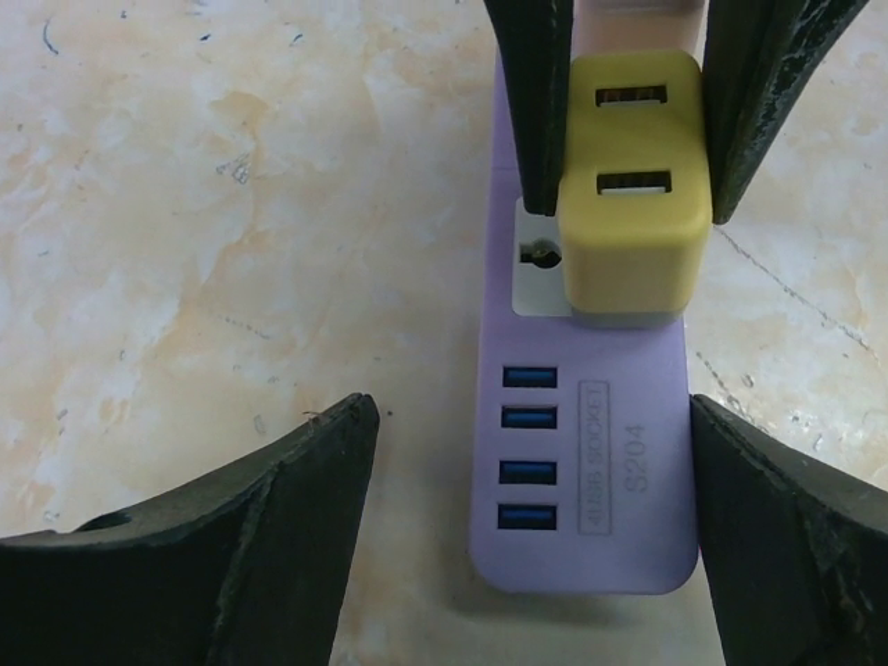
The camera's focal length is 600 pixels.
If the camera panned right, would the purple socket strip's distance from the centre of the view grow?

no

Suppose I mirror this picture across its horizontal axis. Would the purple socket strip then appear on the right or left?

right

